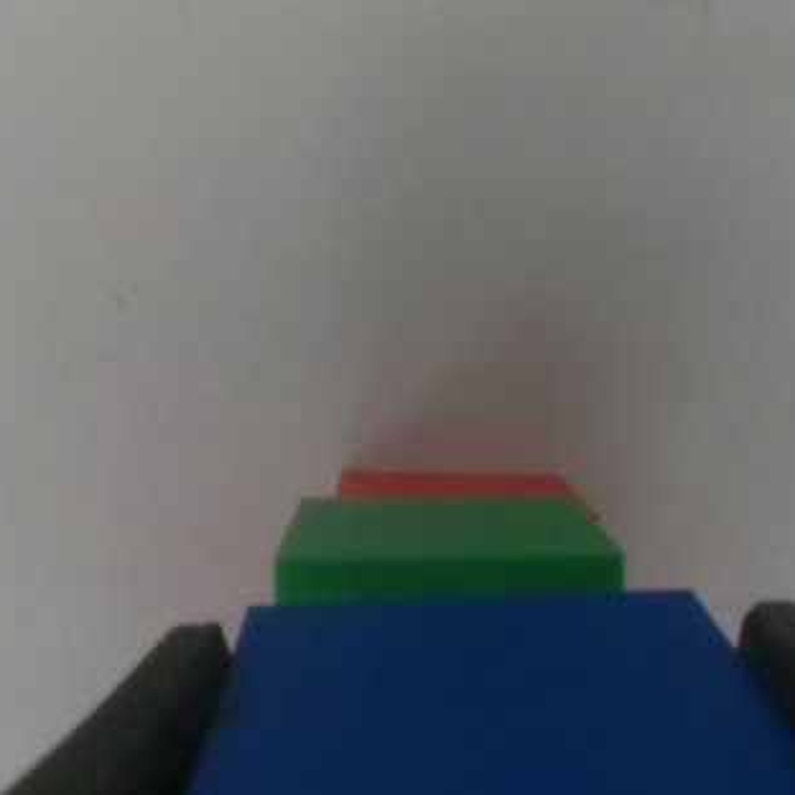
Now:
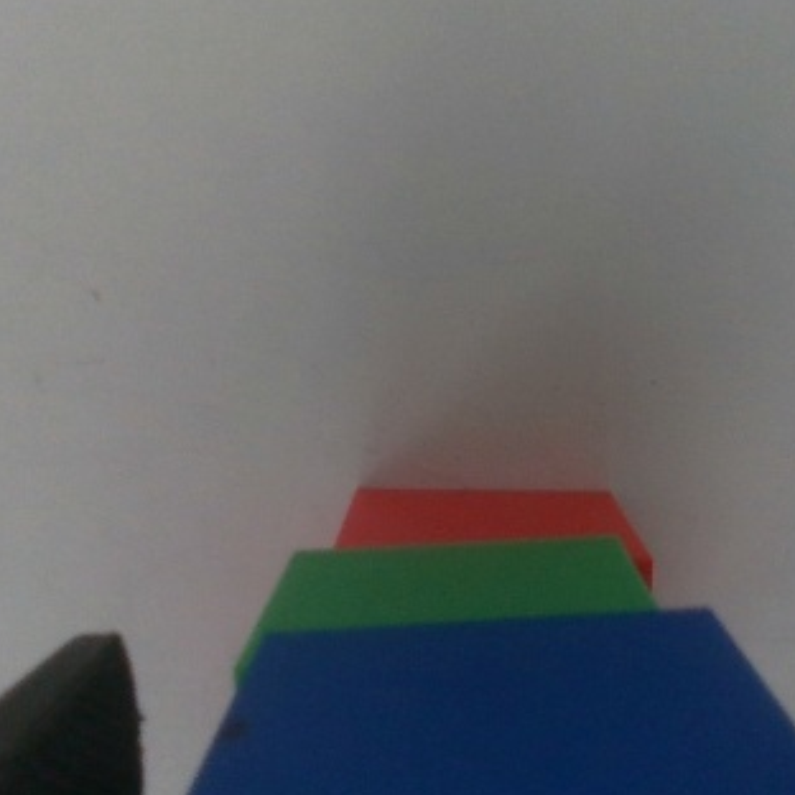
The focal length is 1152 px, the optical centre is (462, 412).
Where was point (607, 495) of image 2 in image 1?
[558, 480]
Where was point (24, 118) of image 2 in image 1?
[60, 144]
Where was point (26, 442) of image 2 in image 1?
[51, 426]
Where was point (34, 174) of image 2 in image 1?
[67, 193]
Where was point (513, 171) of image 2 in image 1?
[480, 200]
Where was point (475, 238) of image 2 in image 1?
[447, 255]
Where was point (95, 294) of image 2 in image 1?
[117, 297]
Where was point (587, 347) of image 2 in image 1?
[541, 351]
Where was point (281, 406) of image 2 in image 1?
[277, 397]
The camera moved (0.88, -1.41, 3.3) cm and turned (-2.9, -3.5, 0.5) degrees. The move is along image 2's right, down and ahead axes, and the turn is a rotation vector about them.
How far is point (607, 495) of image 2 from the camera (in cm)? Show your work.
Match in image 1: (558, 480)
Lens distortion: small
With the camera's turn undone = (558, 480) rotated by (2.9, 3.5, -0.5) degrees = (629, 421)
Parallax in y = 421 − 495 = -74 px
Pixels from centre = 421 − 412 = 9 px
Depth = (focal length × move down − pixels from centre × move ahead) / parallax = (1152 × (-1.41) − 9 × 3.3) / (-74) = (-1624.32 − 29.7) / (-74) = -1654.02 / (-74) = 22.4 cm
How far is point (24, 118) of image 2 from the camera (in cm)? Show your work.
Match in image 1: (60, 144)
Lens distortion: small
With the camera's turn undone = (60, 144) rotated by (2.9, 3.5, -0.5) degrees = (130, 91)
Parallax in x = 130 − 24 = 106 px
Pixels from centre = 130 − 462 = -332 px
Depth = (focal length × move right − pixels from centre × move ahead) / parallax = (1152 × 0.88 − (-332) × 3.3) / 106 = (1013.76 − (-1095.6)) / 106 = 2109.36 / 106 = 19.9 cm
